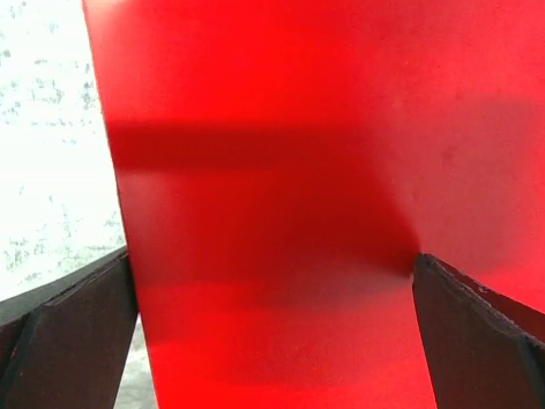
Checking the spot at (x=83, y=294) against the spot at (x=486, y=262), the one with less depth is the spot at (x=83, y=294).
The direct distance between the spot at (x=83, y=294) and the spot at (x=422, y=269) works out to 9.4 cm.
Seen from the camera, the spot at (x=415, y=289) lies at a depth of 14.4 cm.
Looking through the camera, the spot at (x=485, y=31) is about 11.9 cm away.
The straight-line distance between the spot at (x=485, y=31) and the spot at (x=158, y=21) is 8.5 cm.
From the look of it, the spot at (x=211, y=119) is 11.8 cm from the camera.
The spot at (x=422, y=269) lies at roughly 13.6 cm from the camera.
